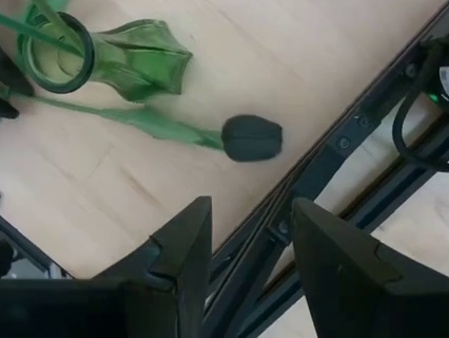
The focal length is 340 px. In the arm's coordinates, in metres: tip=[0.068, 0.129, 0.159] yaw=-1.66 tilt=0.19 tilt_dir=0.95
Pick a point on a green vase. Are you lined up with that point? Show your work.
Green vase: pixel (132, 57)
Going straight down, the gripper lands at: (270, 120)
Gap right in the picture ≈ -0.087 m
Gap up in the picture ≈ 0.046 m
Picture right, in the arm's axes = (cos(yaw), sin(yaw)) = (cos(-1.66), sin(-1.66)) = (-0.089, -0.996)
Picture up, in the arm's axes = (-sin(yaw), cos(yaw)) = (0.996, -0.089)
Move = gap right · picture right + gap up · picture up = -0.087 · (-0.089, -0.996) + 0.046 · (0.996, -0.089) = (0.054, 0.083) m
New position = tip + move = (0.068, 0.129) + (0.054, 0.083) = (0.122, 0.212) m
Length of the move = √(0.054² + 0.083²) = 0.099 m
Lined up (within 0.02 m)? 0.099 ≥ 0.02, so no
